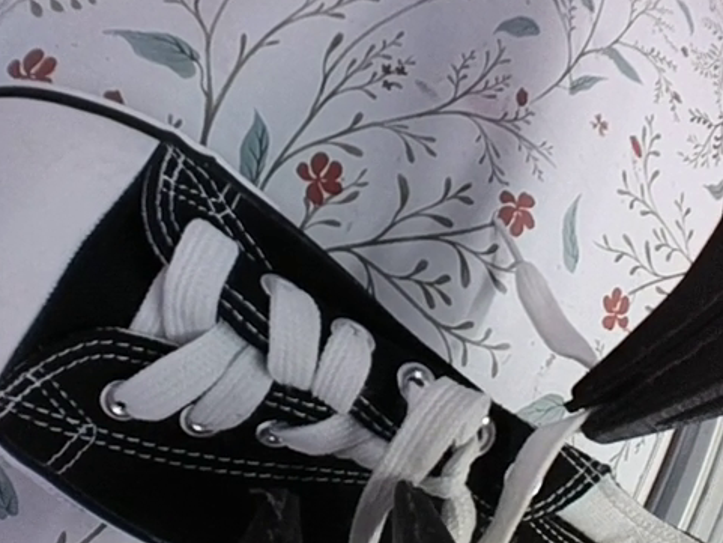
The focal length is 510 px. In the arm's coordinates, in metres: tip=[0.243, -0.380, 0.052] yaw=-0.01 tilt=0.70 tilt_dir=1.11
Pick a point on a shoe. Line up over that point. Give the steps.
Shoe: pixel (155, 345)
Going straight down, the gripper lands at: (347, 508)
Error right in the picture ≈ -0.036 m
Error up in the picture ≈ 0.033 m
Picture right, in the arm's axes = (cos(yaw), sin(yaw)) = (cos(-0.01), sin(-0.01)) = (1.000, -0.010)
Picture up, in the arm's axes = (-sin(yaw), cos(yaw)) = (0.010, 1.000)
Move = error right * picture right + error up * picture up = -0.036 * (1.000, -0.010) + 0.033 * (0.010, 1.000) = (-0.036, 0.033) m
New position = tip + move = (0.243, -0.380) + (-0.036, 0.033) = (0.207, -0.347) m
Length of the move = sqrt((-0.036)^2 + 0.033^2) = 0.049 m
Lined up already (within 0.02 m)? 0.049 >= 0.02, so no
